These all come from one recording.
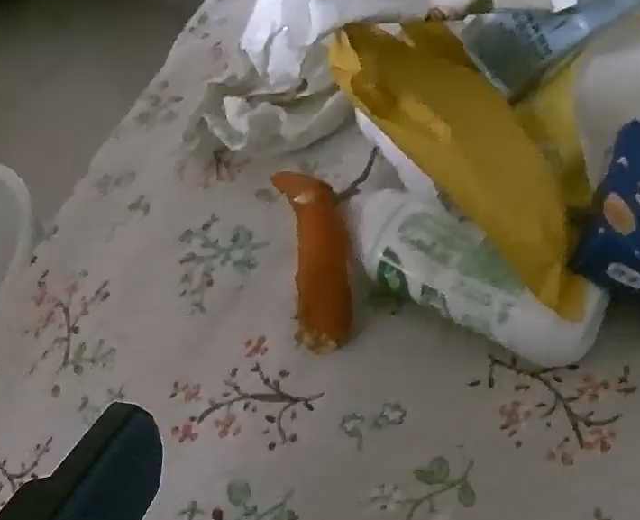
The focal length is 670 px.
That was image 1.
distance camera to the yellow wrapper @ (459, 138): 7.9 inches.
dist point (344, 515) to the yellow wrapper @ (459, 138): 5.1 inches.
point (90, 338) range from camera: 11.5 inches.
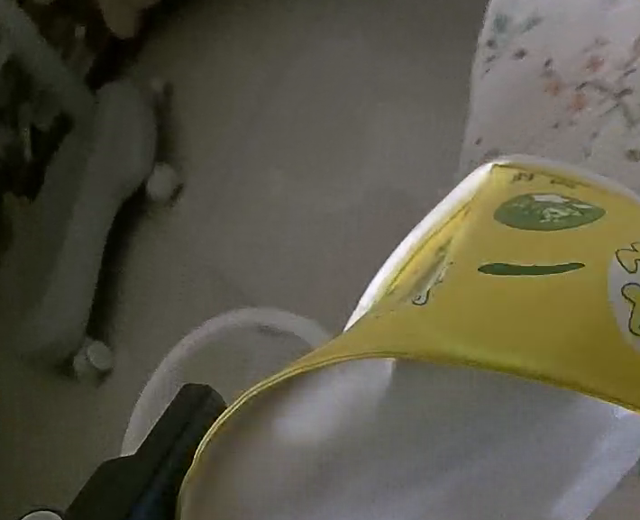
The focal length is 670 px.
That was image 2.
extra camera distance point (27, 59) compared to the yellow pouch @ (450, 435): 40.6 inches.
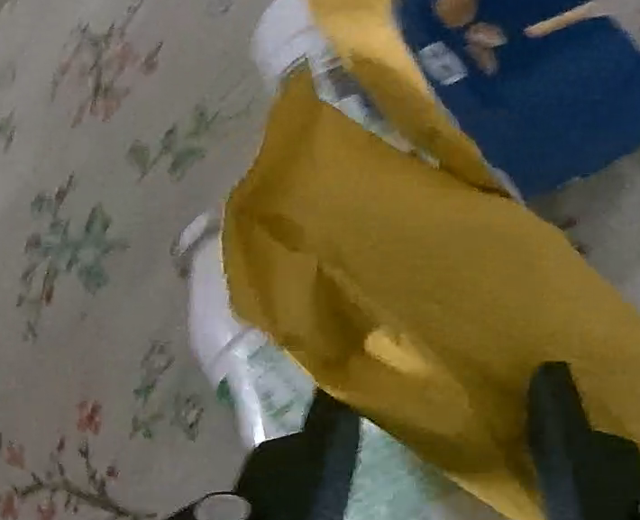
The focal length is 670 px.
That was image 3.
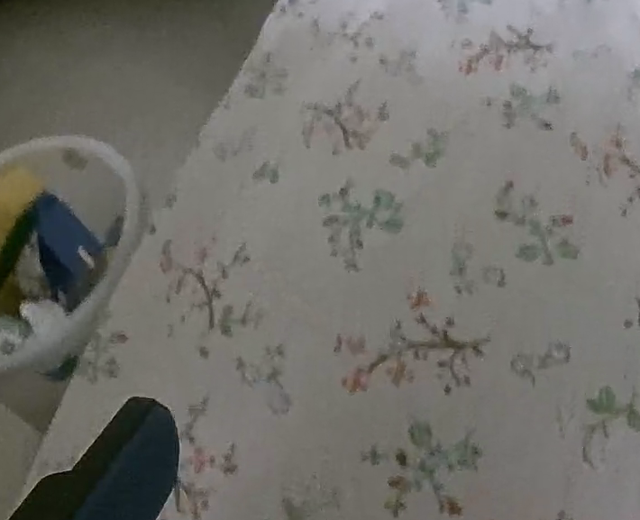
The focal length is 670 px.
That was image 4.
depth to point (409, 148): 13.3 inches.
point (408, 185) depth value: 12.7 inches.
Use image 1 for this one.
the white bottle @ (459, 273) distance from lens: 9.3 inches.
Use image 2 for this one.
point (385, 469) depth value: 3.1 inches.
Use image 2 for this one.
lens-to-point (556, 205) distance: 3.6 inches.
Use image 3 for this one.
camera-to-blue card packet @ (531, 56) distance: 6.5 inches.
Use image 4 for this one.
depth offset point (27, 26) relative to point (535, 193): 38.1 inches.
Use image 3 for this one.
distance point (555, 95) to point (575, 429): 4.3 inches.
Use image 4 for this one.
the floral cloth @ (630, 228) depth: 10.9 inches.
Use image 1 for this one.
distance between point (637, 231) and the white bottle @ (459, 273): 2.6 inches.
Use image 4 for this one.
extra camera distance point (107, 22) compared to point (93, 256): 32.5 inches.
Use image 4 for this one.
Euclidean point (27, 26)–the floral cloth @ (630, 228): 52.7 inches.
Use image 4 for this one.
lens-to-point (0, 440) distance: 26.7 inches.
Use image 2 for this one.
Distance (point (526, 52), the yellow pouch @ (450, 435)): 9.9 inches.
